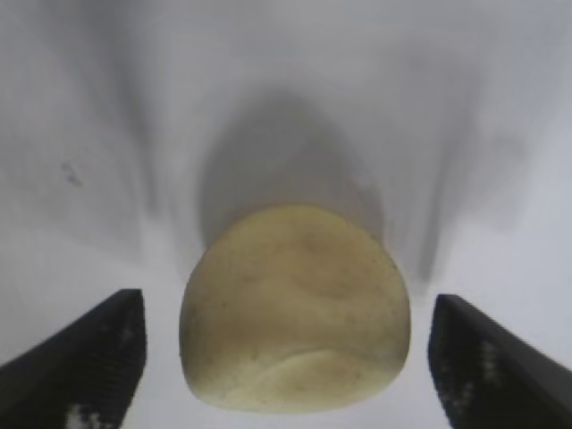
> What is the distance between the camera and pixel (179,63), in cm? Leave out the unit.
11.6
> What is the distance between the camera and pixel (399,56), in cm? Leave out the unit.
10.9
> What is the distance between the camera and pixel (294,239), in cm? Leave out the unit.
11.3
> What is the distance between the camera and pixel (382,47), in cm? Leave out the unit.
10.9
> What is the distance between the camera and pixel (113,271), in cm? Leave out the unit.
14.1
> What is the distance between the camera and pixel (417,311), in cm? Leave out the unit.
13.3
